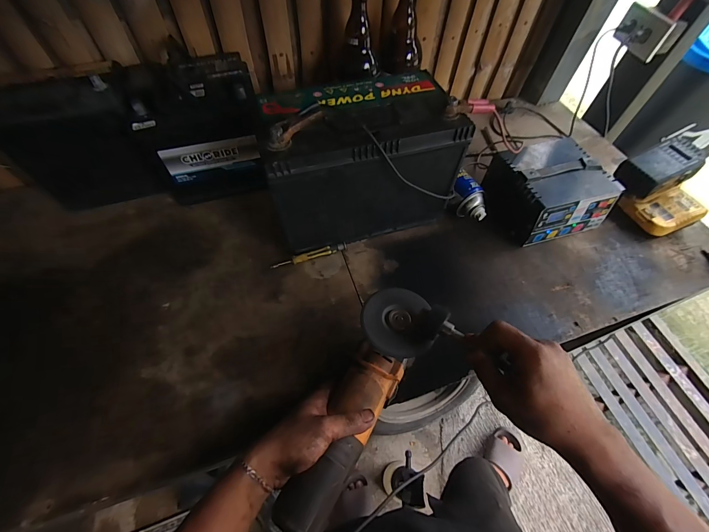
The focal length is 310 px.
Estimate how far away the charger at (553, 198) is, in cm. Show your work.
Edges: (490, 215), (619, 182)
True span across the line of sight ≈ 25.1 cm
Span in the image = √((619 - 490)² + (215 - 182)²) = 133 px
Depth = focal length · true span / span in the image = 310 · 25.1 / 133 = 58.5 cm
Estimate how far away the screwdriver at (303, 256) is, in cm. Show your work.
Edges: (270, 267), (346, 245)
True span across the line of sight ≈ 13.9 cm
Span in the image = √((346 - 270)² + (267 - 245)²) = 79 px
Depth = focal length · true span / span in the image = 310 · 13.9 / 79 = 54.5 cm
